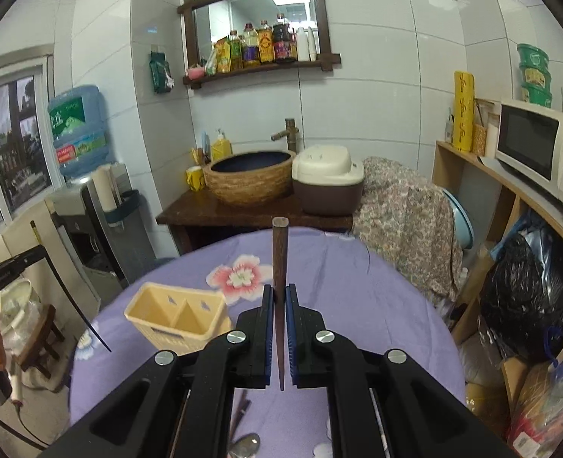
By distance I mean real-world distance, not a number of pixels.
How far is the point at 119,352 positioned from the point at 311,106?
1.157m

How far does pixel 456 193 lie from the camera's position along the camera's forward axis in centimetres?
101.9

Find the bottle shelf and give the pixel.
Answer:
[259,69]

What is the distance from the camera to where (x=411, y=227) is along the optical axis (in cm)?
70.0

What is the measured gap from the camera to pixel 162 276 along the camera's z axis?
550 mm

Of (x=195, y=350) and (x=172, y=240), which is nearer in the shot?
(x=195, y=350)

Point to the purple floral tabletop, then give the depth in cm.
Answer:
[354,291], 45.8 cm

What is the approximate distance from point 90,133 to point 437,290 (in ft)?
5.147

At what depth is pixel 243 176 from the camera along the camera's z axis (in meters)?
0.774

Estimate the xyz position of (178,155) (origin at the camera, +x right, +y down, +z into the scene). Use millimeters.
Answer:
(-507, -362, 1030)

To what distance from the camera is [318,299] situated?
0.453 meters

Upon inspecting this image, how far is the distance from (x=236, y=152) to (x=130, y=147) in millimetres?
553

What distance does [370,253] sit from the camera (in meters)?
0.551

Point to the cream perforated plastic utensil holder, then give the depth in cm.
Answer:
(178, 321), 29.7 cm

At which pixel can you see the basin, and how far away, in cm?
(250, 177), 77.7 cm

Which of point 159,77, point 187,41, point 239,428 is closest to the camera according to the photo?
point 239,428

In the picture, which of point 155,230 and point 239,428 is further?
point 155,230

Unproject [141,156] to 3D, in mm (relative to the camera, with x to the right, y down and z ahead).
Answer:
(-592, -310, 827)

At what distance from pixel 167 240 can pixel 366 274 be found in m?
0.930

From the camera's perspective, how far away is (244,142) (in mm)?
1141

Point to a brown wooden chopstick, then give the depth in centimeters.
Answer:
(280, 253), 11.0 centimeters

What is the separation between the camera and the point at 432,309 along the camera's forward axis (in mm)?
381
